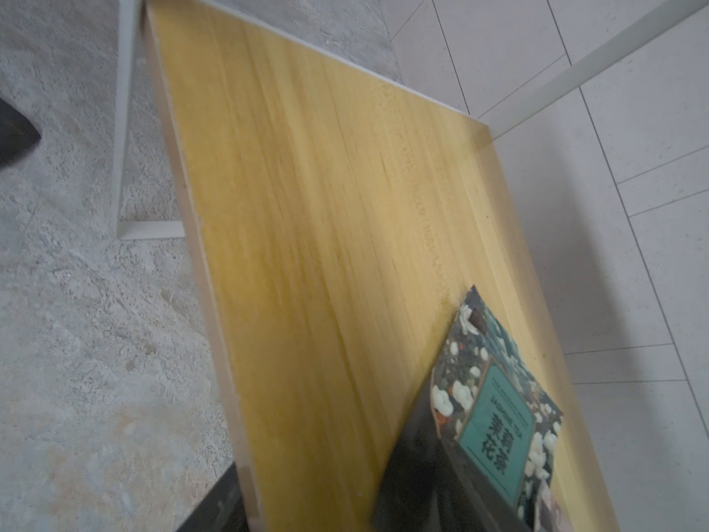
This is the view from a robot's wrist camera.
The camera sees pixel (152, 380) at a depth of 0.186 m.
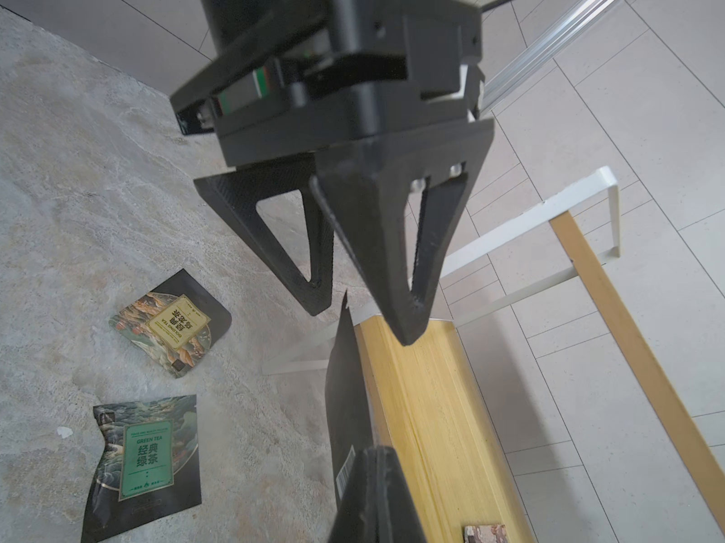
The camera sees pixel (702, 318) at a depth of 0.421 m.
